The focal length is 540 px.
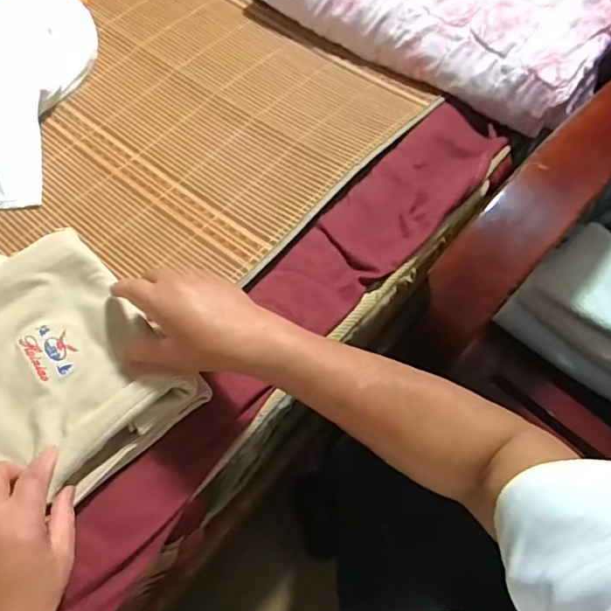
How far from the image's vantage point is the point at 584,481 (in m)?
0.349

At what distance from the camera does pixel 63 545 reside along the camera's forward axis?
1.236ft

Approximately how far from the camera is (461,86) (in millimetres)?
721

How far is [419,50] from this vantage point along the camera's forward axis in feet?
2.382

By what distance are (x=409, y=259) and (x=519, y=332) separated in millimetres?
189

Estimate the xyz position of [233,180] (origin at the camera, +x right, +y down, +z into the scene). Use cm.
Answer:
(-8.7, -14.5, 64.0)

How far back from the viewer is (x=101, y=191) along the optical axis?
62.5 centimetres

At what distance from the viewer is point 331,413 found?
1.384ft

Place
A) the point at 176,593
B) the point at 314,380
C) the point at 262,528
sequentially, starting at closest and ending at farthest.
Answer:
the point at 314,380
the point at 176,593
the point at 262,528

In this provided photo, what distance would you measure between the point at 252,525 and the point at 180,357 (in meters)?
0.521

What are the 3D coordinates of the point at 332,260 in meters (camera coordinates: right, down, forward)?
(0.026, -0.046, 0.600)

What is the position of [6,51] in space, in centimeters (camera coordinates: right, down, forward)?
(-36.8, -31.0, 64.8)

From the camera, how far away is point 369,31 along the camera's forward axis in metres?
0.746

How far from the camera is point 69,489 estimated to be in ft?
1.381

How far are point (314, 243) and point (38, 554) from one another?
1.325 ft

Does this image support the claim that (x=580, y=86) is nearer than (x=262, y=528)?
Yes

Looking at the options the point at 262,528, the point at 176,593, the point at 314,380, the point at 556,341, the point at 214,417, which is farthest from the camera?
the point at 262,528

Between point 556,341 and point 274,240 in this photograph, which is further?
point 556,341

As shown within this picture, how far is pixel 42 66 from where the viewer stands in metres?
0.667

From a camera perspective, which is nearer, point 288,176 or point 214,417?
point 214,417

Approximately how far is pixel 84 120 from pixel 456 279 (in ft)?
1.630

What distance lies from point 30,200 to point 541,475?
1.879ft

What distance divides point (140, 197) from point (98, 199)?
49 millimetres
